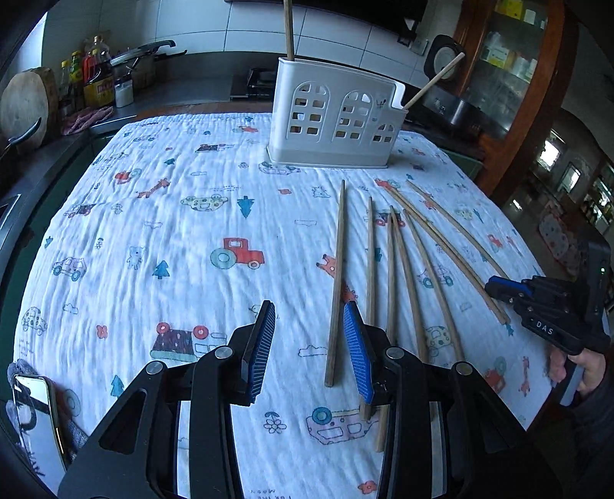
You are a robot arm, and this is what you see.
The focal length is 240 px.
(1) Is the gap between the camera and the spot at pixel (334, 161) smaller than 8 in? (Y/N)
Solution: N
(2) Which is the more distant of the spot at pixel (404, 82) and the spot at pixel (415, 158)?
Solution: spot at pixel (404, 82)
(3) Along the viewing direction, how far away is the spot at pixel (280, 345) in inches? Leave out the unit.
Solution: 6.1
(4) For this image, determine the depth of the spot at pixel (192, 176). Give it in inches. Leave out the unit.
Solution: 10.1
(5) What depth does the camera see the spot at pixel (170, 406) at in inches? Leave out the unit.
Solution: 2.2
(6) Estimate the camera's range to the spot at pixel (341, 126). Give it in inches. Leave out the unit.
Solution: 11.1
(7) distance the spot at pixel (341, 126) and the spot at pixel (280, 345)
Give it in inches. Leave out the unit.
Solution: 10.5
